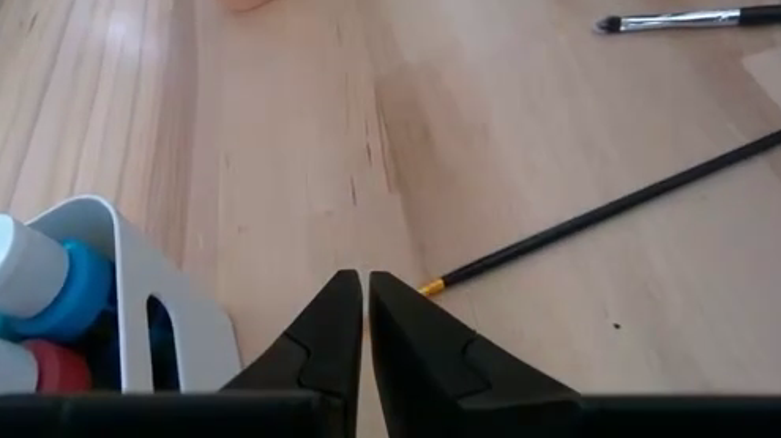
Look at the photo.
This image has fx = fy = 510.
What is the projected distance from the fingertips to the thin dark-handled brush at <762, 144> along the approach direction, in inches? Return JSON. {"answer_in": 3.0}
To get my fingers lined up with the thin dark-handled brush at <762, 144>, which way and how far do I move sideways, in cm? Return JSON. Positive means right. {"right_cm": 14.4}
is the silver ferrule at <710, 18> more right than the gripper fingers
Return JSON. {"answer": true}
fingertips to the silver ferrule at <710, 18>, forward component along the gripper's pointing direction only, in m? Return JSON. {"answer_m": 0.124}
